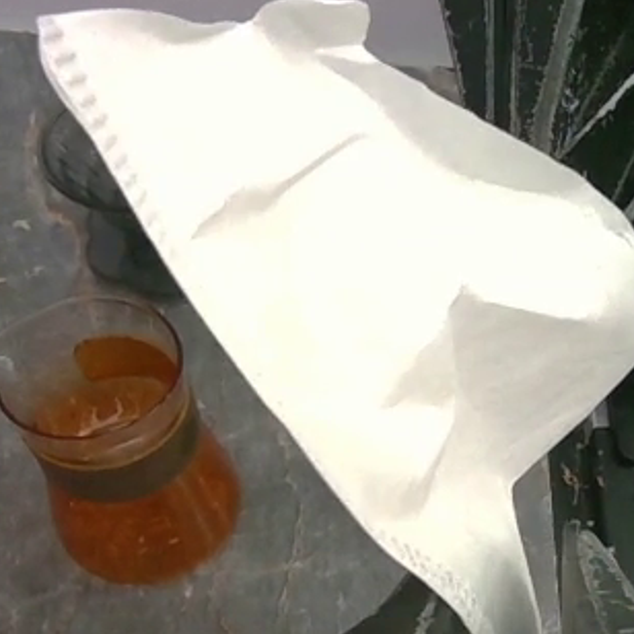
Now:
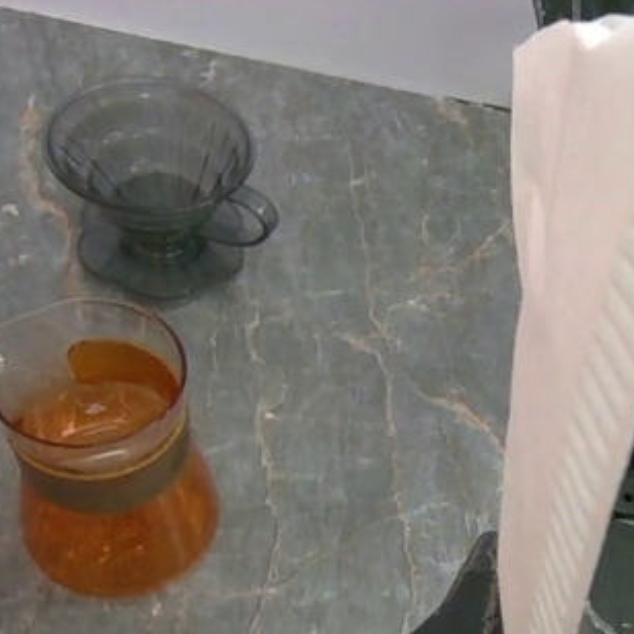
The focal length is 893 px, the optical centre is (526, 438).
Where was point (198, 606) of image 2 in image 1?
[228, 585]
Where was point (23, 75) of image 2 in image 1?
[23, 93]
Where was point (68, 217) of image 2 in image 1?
[76, 225]
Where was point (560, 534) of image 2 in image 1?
moved
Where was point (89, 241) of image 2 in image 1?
[97, 247]
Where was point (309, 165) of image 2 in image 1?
hidden
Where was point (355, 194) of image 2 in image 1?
hidden
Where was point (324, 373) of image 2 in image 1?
hidden
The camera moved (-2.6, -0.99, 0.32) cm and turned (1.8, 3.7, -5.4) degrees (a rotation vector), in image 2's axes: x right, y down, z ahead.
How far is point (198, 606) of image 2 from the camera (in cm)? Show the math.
Match in image 1: (228, 585)
Lens distortion: small
Without the rotation = (228, 585) rotated by (-1.8, -3.7, 5.4) degrees = (146, 586)
Disparity in x = 146 - 198 = -52 px
Pixels from centre = 146 - 526 = -380 px
Depth = (focal length * move right - pixels from centre * move ahead) / disparity = (893 * (-2.6) - (-380) * 0.32) / (-52) = (-2321.8 - (-121.6)) / (-52) = -2200.2 / (-52) = 42.3 cm
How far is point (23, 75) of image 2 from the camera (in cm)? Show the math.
Match in image 1: (23, 93)
Lens distortion: too large to triangulate
Estimated depth ≈ 58.0 cm
